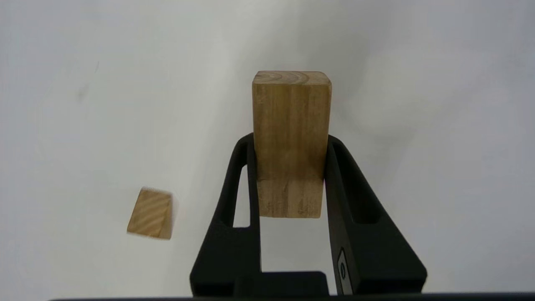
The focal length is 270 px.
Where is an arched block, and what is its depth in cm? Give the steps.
Location: (291, 142)
Edge pixels: (254, 144), (327, 144)
Size in pixels = 327 - 254 = 73 px
Actual size: about 2.9 cm
Distance from the camera = focal length * actual size / size in pixels = 270 * 2.9 / 73 = 10.7 cm
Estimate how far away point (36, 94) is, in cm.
18.8
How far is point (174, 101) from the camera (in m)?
0.183
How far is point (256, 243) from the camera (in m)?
0.073
